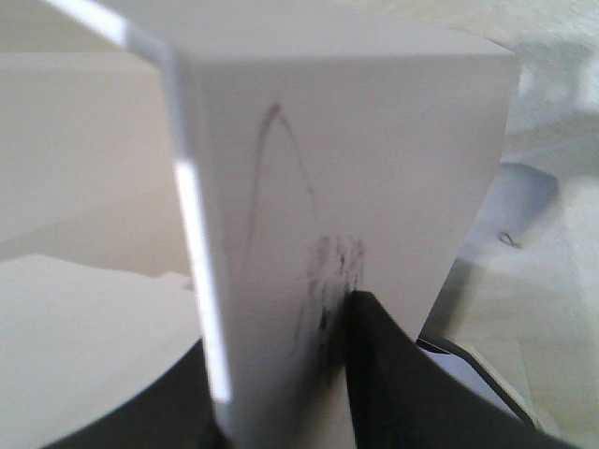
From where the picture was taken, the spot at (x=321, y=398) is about 0.102 m away.
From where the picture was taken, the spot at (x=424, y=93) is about 0.142 m away.
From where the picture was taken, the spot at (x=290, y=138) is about 0.086 m away.
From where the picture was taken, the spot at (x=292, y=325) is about 0.095 m away.
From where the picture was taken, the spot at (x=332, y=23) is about 0.132 m away.
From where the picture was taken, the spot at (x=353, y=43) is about 0.115 m away.
